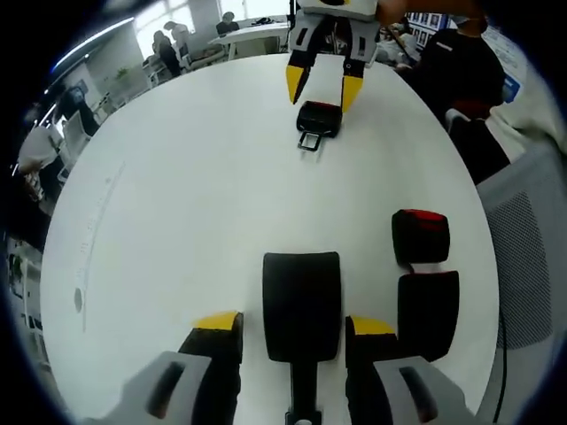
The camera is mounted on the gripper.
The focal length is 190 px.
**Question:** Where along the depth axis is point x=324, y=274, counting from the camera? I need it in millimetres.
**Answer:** 114 mm.

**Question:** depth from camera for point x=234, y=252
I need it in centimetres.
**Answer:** Around 13.9 cm.

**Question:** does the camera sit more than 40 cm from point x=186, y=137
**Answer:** no

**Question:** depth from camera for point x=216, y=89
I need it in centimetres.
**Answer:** Looks like 25.1 cm.

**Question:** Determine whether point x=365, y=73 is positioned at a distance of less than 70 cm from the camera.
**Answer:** yes

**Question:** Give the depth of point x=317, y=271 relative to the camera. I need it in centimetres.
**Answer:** Point x=317, y=271 sits about 11.5 cm away.

